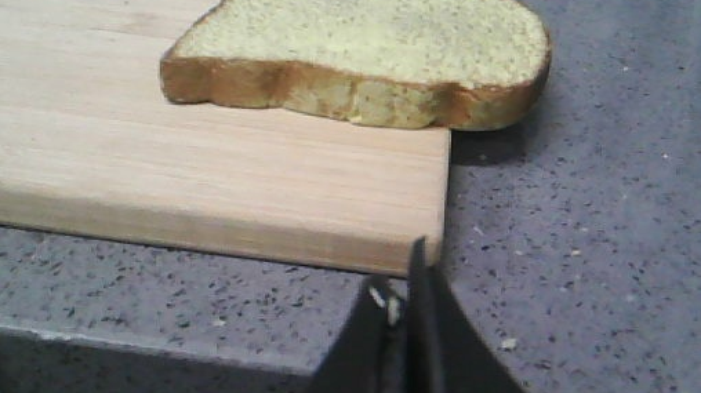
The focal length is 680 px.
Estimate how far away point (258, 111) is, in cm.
25.6
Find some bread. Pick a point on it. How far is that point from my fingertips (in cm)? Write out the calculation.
Where the fingertips would meet: at (408, 326), depth ~ 11.7 cm
Bread: at (355, 46), depth ~ 26.9 cm
Ahead = object depth - fingertip depth = 26.9 - 11.7 = 15.2 cm
Right of the fingertips ~ -1.7 cm
Down from the fingertips ~ -6.9 cm
Total distance = sqrt(ahead**2 + right**2 + down**2) = sqrt(15.2**2 + (-1.7)**2 + (-6.9)**2) = 16.8 cm
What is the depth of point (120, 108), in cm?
24.8
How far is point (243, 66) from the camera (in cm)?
24.8
